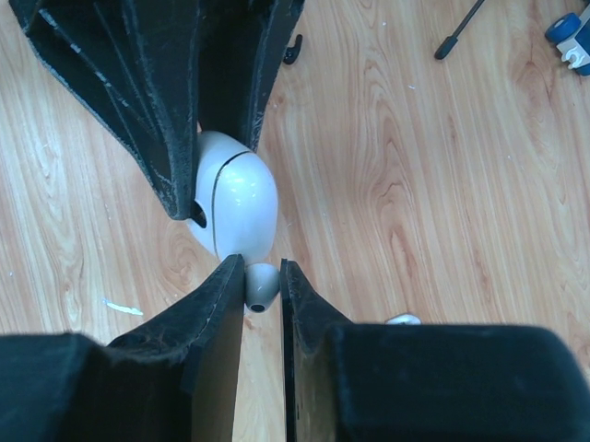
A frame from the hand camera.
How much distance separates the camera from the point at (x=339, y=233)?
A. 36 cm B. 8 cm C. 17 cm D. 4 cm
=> A.
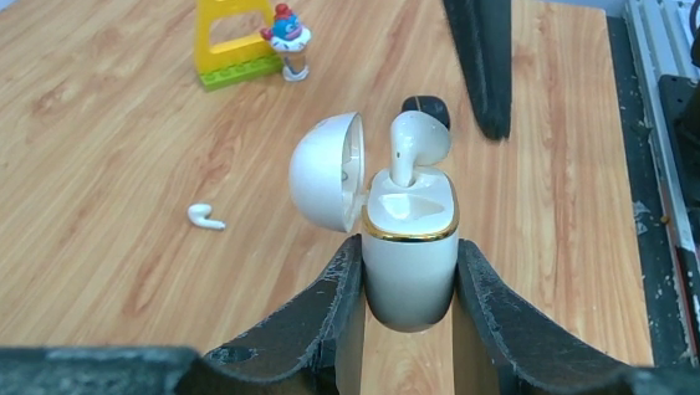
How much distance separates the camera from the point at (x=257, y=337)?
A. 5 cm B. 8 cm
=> B.
